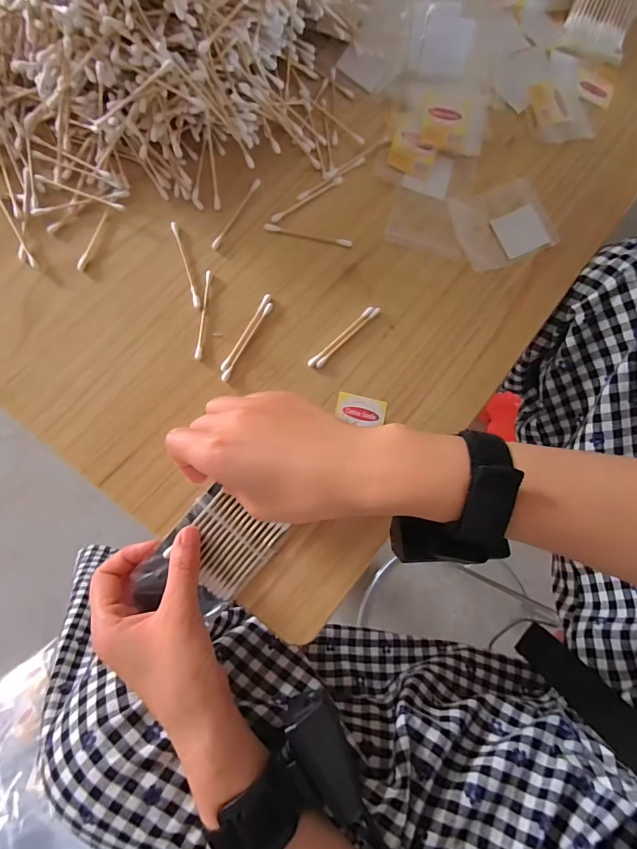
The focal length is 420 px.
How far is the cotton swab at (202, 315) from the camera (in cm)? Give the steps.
Edges: (209, 270), (197, 361)
Real size ≈ 7.0 cm
Size in pixels = √((209 - 197)² + (361 - 270)²) = 92 px
Depth = focal length × real size / size in pixels = 420 × 7.0 / 92 = 32.0 cm
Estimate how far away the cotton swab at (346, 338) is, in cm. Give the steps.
Edges: (315, 365), (378, 307)
Real size ≈ 6.8 cm
Size in pixels = √((378 - 315)² + (365 - 307)²) = 86 px
Depth = focal length × real size / size in pixels = 420 × 6.8 / 86 = 33.2 cm
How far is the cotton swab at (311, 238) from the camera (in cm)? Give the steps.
Edges: (263, 227), (352, 245)
Real size ≈ 7.4 cm
Size in pixels = √((352 - 263)² + (245 - 227)²) = 91 px
Depth = focal length × real size / size in pixels = 420 × 7.4 / 91 = 34.2 cm
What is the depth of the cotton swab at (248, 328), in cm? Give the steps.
Edges: (269, 294), (220, 371)
Real size ≈ 7.0 cm
Size in pixels = √((269 - 220)² + (371 - 294)²) = 91 px
Depth = focal length × real size / size in pixels = 420 × 7.0 / 91 = 32.3 cm
